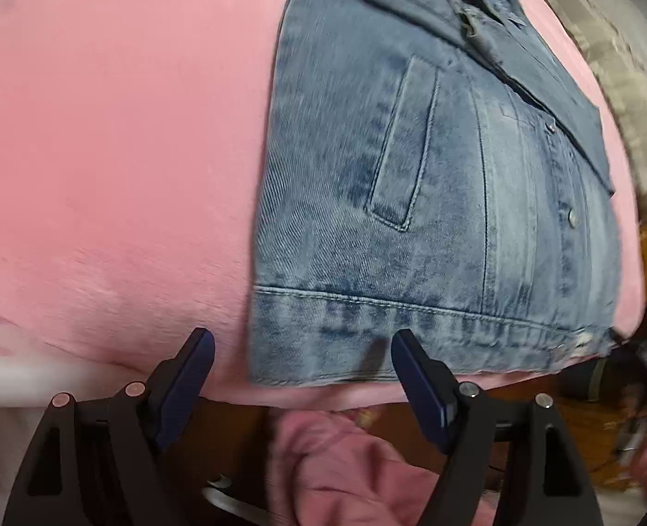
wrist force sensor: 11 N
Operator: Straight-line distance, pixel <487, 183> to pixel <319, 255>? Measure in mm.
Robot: 140 millimeters.
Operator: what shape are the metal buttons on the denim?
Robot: they're round.
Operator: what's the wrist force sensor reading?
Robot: it reads 11 N.
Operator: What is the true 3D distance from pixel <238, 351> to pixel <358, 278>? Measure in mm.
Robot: 67 millimeters.
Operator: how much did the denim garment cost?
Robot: can't tell from the photo
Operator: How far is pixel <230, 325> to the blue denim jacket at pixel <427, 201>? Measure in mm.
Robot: 126 millimeters.
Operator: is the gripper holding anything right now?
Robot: no, its fingers are open with nothing gripped between them.
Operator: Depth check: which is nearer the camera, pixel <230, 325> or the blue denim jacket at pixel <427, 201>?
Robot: Pixel <230, 325>.
